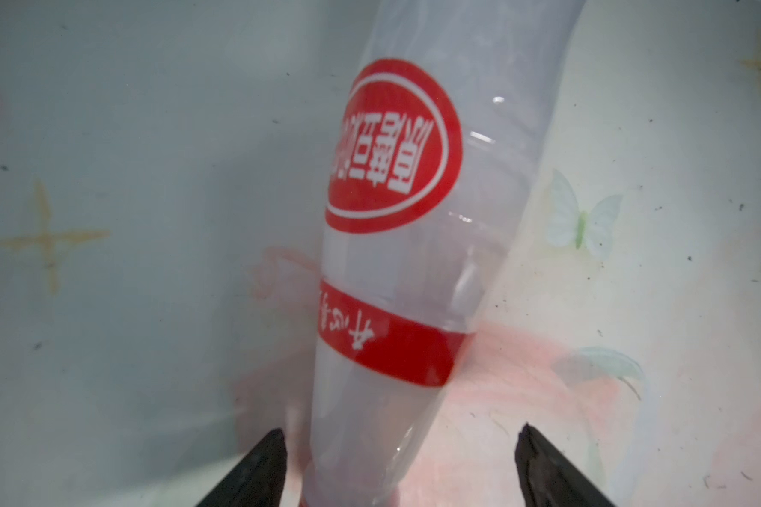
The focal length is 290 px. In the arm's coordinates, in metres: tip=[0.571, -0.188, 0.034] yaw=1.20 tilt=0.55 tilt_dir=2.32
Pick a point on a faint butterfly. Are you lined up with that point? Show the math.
Faint butterfly: at (578, 227)
Where the gripper would land: (389, 407)
Offset right in the image ≈ 0.089 m
Offset up in the image ≈ 0.069 m
Image right, in the arm's axes = (cos(yaw), sin(yaw)) = (cos(1.20), sin(1.20)) = (0.362, 0.932)
Image up, in the arm's axes = (-sin(yaw), cos(yaw)) = (-0.932, 0.362)
Move = offset right · image right + offset up · image up = 0.089 · (0.362, 0.932) + 0.069 · (-0.932, 0.362) = (-0.032, 0.108) m
Target = tip + move = (0.571, -0.188) + (-0.032, 0.108) = (0.539, -0.080) m
Length of the move = √((-0.032)² + 0.108²) = 0.113 m
Lined up (within 0.02 m)? 0.113 ≥ 0.02, so no
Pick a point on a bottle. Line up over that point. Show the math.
Bottle: at (446, 119)
Where the gripper would land: (389, 407)
Offset right in the image ≈ 0.004 m
Offset up in the image ≈ 0.084 m
Image right, in the arm's axes = (cos(yaw), sin(yaw)) = (cos(1.20), sin(1.20)) = (0.362, 0.932)
Image up, in the arm's axes = (-sin(yaw), cos(yaw)) = (-0.932, 0.362)
Move = offset right · image right + offset up · image up = 0.004 · (0.362, 0.932) + 0.084 · (-0.932, 0.362) = (-0.077, 0.034) m
Target = tip + move = (0.571, -0.188) + (-0.077, 0.034) = (0.494, -0.154) m
Length of the move = √((-0.077)² + 0.034²) = 0.084 m
Lined up already (within 0.02 m)? 0.084 ≥ 0.02, so no
